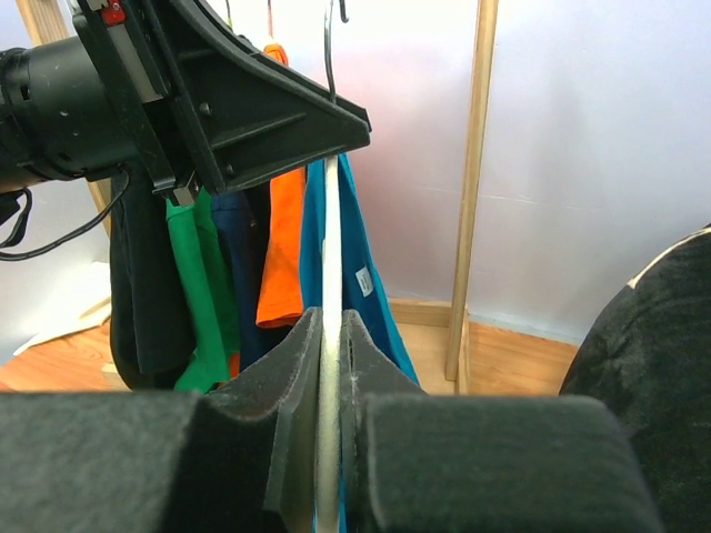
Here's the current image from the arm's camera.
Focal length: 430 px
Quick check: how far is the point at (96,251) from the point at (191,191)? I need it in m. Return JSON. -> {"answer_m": 0.914}
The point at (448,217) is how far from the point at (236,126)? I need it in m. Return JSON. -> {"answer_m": 0.589}
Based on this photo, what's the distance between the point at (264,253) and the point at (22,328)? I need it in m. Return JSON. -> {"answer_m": 0.719}
